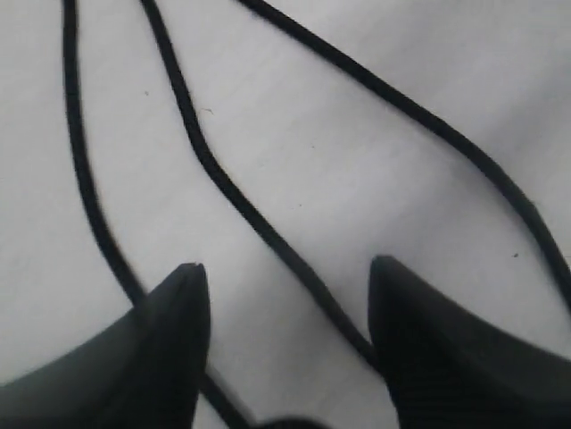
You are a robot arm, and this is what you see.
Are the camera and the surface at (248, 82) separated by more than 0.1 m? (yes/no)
yes

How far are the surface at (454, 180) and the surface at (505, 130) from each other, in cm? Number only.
3.4

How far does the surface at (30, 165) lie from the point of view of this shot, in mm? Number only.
209

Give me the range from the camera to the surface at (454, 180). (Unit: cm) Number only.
19.7

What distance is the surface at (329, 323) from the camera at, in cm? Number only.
18.8

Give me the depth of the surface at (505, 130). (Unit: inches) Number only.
7.9

